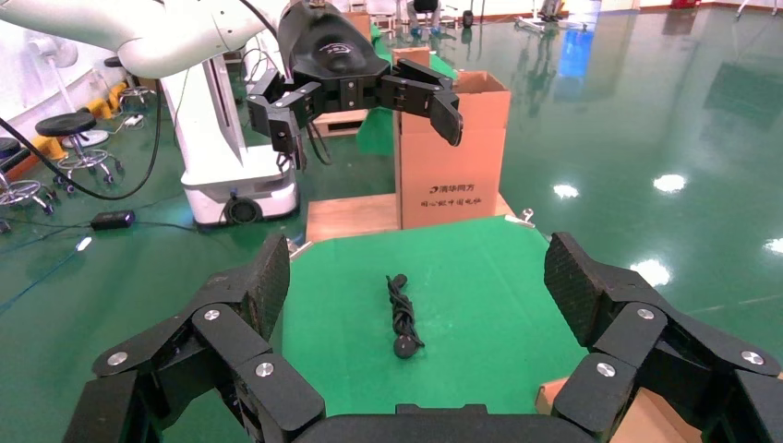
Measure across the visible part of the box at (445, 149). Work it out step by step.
Physical size: about 33.8 cm
Edge pixels: (395, 151), (502, 147)
Size in the image = sqrt((502 - 395)^2 + (151 - 147)^2) = 107 px
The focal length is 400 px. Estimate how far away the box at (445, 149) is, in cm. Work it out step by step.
Depth = focal length * physical size / size in the image = 400 * 33.8 / 107 = 126.4 cm
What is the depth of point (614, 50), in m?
3.952
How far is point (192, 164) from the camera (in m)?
1.840
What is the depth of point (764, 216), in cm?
174.8
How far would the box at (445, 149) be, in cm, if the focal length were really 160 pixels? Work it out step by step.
Depth = focal length * physical size / size in the image = 160 * 33.8 / 107 = 50.5 cm
